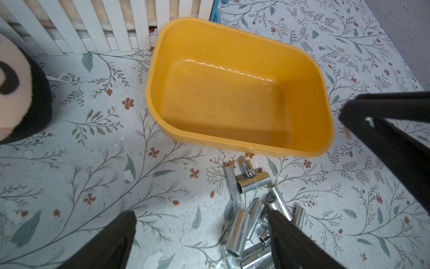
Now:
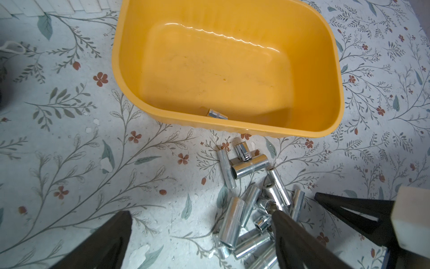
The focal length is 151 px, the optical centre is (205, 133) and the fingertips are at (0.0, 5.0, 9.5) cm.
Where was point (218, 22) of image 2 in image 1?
[225, 60]
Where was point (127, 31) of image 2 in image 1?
[157, 66]
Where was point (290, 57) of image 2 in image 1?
[286, 88]
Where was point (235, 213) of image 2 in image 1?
[241, 225]
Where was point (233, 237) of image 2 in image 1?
[240, 247]
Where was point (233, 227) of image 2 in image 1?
[239, 237]
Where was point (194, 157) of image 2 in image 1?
[204, 172]
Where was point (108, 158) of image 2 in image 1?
[130, 170]
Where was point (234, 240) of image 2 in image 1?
[240, 250]
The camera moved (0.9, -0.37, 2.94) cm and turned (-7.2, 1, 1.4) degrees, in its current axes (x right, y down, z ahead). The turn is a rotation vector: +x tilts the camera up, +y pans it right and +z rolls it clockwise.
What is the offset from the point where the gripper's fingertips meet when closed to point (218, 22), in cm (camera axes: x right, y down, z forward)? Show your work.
In image 1: (225, 60)
Lens distortion: small, but non-square pixels can throw off triangulation
Depth: about 21.5 cm
Right of the camera: about 1.8 cm
Down from the camera: about -14.7 cm
From the fingertips = (right, down, depth) - fingertips = (1.8, -14.7, 21.5) - (0.0, 5.0, 9.5) = (1.8, -19.7, 12.0) cm
Between the fingers? no
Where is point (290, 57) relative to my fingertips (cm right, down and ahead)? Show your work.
In image 1: (286, 88)
Lens distortion: small
Corrected for the turn = (286, 88) rotated by (7.2, -1, -1.4) degrees = (285, 65)
Parallax in y = 65 - 57 = 8 px, too small to triangulate
Depth: about 24.2 cm
Right of the camera: about 13.7 cm
Down from the camera: about -11.5 cm
From the fingertips = (right, down, depth) - fingertips = (13.7, -11.5, 24.2) - (0.0, 5.0, 9.5) = (13.7, -16.5, 14.7) cm
Between the fingers? no
